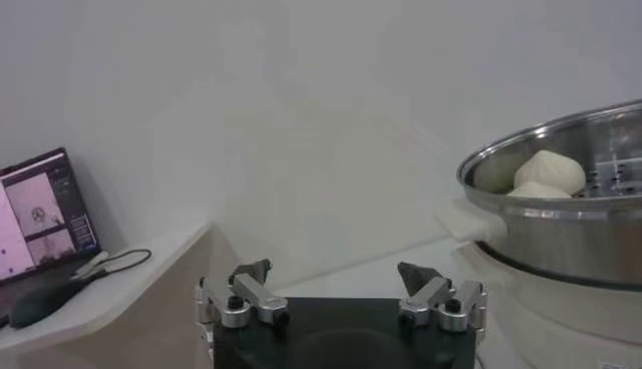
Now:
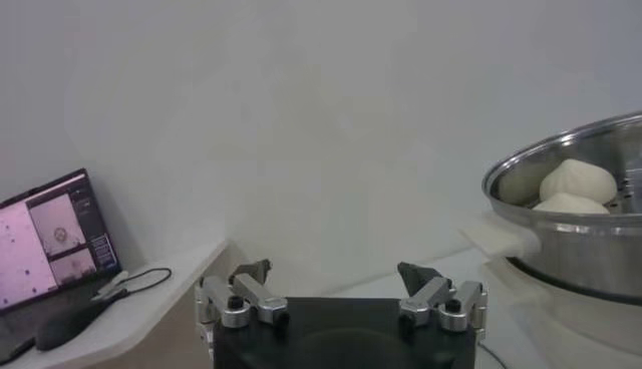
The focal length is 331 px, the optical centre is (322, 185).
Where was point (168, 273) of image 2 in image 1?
[147, 254]
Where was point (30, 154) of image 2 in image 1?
[6, 131]
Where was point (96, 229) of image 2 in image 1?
[76, 209]
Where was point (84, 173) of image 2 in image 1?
[63, 153]
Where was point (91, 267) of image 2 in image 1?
[70, 247]
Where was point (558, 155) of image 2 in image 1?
[532, 147]
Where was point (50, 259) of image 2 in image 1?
[28, 239]
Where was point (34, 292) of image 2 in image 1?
[11, 272]
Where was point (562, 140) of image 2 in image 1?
[536, 133]
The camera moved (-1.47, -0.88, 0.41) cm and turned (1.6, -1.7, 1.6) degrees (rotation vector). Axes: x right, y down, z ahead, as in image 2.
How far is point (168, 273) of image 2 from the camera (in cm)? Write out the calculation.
In image 1: (147, 254)
Lens distortion: small
With the camera's turn undone = (147, 254) rotated by (-1.6, 1.7, -1.6) degrees = (160, 267)
Parallax in x = 160 - 168 = -8 px, too small to triangulate
Depth: about 62.0 cm
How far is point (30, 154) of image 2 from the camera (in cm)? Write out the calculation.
In image 1: (6, 131)
Lens distortion: small
With the camera's turn undone = (6, 131) rotated by (-1.6, 1.7, -1.6) degrees = (24, 150)
Parallax in x = 24 - 30 = -6 px, too small to triangulate
Depth: about 73.7 cm
